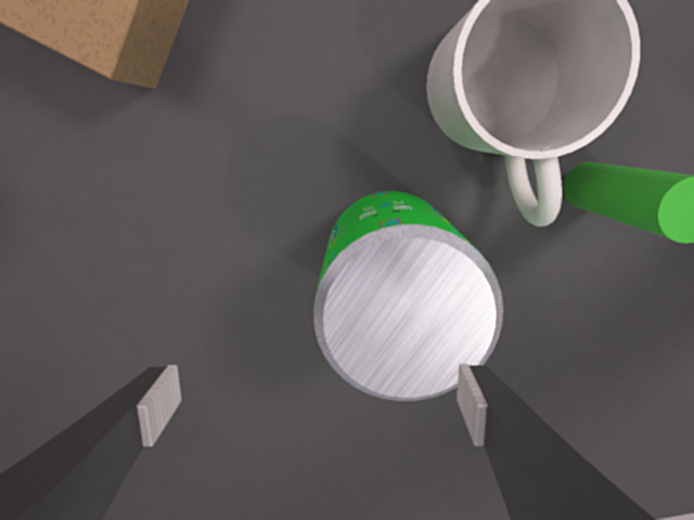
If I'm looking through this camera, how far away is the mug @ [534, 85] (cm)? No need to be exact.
Estimated at 26 centimetres.
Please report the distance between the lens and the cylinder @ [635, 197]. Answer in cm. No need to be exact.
Maybe 20 centimetres.
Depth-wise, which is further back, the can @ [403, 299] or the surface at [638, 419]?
the surface at [638, 419]
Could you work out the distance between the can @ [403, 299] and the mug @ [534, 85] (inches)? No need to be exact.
About 6 inches, straight-line.
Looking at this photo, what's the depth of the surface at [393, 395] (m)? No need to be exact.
I'd say 0.19 metres.
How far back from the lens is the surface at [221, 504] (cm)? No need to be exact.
Close to 34 centimetres.
